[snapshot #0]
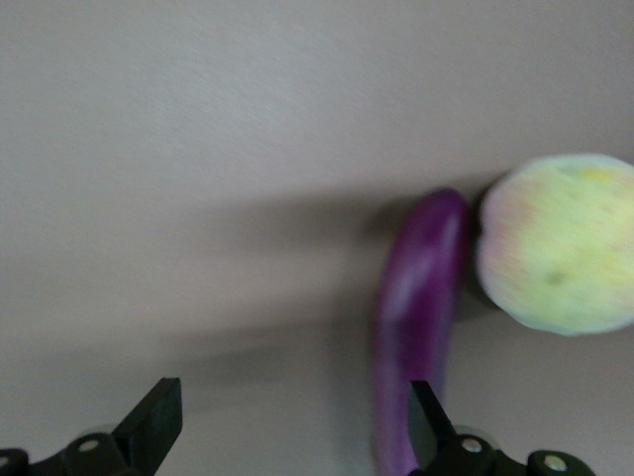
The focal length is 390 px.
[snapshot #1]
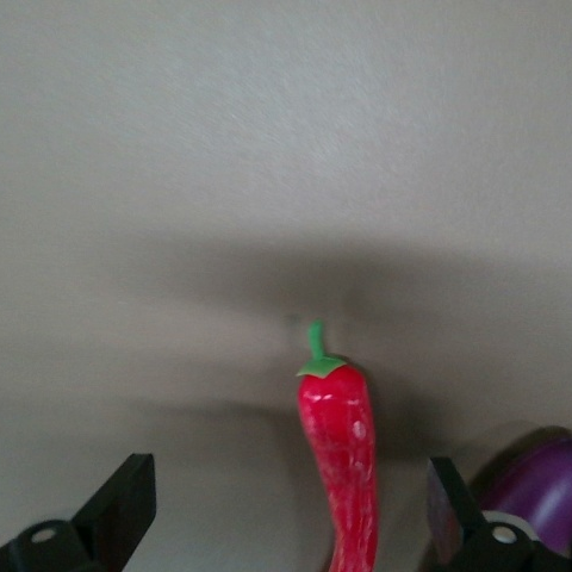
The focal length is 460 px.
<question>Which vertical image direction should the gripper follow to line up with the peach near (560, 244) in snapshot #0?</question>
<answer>up</answer>
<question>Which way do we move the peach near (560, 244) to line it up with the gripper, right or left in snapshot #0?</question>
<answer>left</answer>
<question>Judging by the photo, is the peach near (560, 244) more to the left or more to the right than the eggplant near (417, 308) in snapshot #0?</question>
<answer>right</answer>
